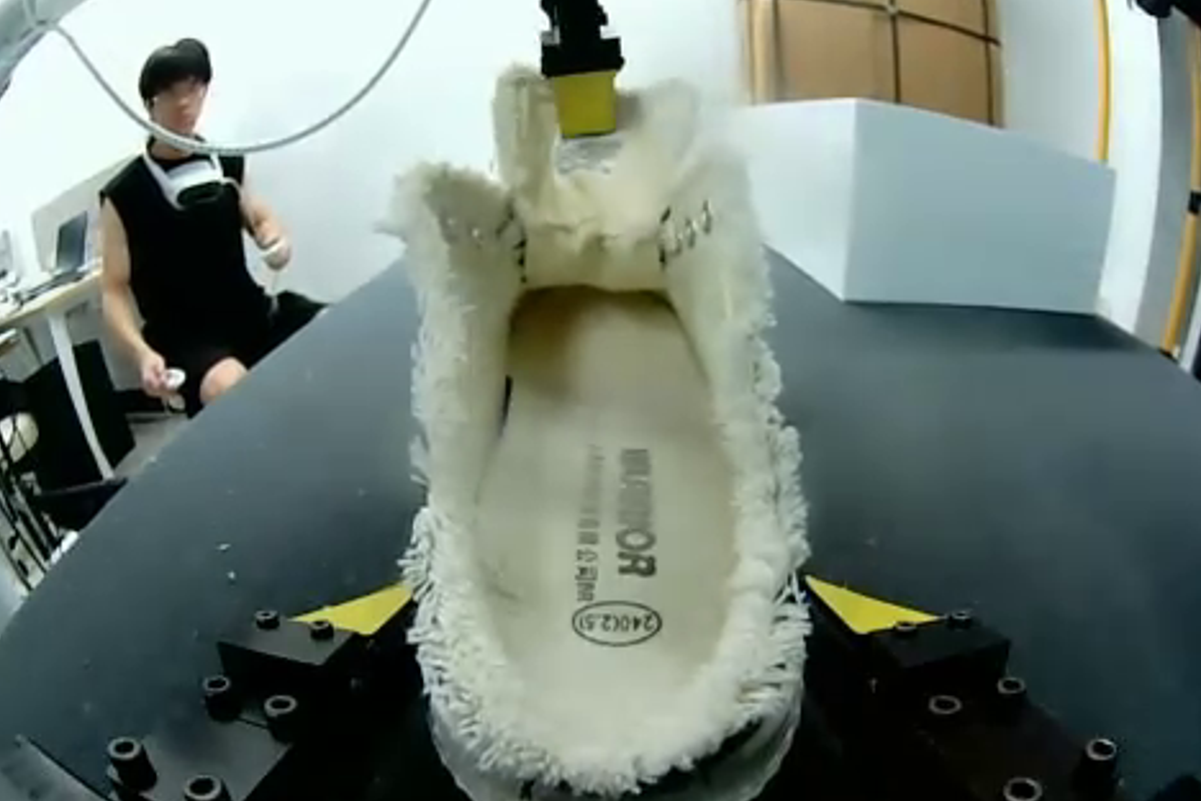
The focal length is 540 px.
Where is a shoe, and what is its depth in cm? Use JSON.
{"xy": [606, 553], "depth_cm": 11.7}
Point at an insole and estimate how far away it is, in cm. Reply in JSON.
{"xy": [606, 481], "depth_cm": 13.6}
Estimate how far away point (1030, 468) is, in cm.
17.2
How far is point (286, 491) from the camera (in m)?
0.172
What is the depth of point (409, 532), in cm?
15.6
